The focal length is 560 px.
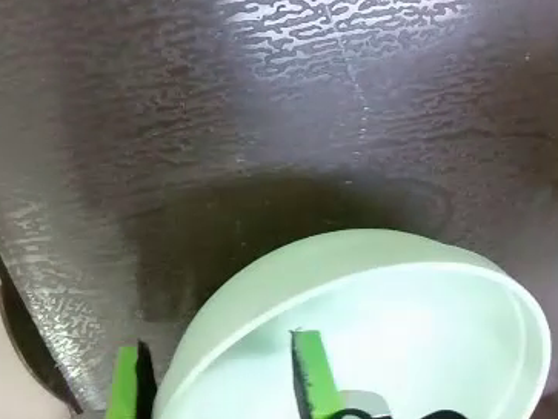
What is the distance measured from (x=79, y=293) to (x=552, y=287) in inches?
7.19

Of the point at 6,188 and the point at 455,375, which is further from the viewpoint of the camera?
the point at 455,375

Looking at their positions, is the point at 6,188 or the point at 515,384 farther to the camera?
the point at 515,384

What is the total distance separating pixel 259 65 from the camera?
14.3cm

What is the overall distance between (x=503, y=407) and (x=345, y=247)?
3.59 inches

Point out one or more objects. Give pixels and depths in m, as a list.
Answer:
- mint bowl [408,346]: 0.185 m

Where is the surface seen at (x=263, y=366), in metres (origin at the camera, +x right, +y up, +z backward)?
(-0.005, -0.051, -0.175)

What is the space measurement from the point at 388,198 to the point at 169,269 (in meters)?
0.070

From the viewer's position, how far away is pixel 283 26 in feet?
0.459

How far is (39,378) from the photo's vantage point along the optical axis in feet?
0.560

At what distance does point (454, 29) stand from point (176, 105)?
0.082 metres

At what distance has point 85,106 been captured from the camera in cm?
13.7

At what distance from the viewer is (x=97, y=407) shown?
183 millimetres

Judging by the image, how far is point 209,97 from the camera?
0.144 m

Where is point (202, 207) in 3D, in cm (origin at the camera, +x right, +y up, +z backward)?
(-2.2, 0.0, -15.8)

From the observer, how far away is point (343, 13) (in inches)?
5.58

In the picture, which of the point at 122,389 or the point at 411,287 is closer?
the point at 122,389

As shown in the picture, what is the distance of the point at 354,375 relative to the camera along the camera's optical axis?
185 millimetres
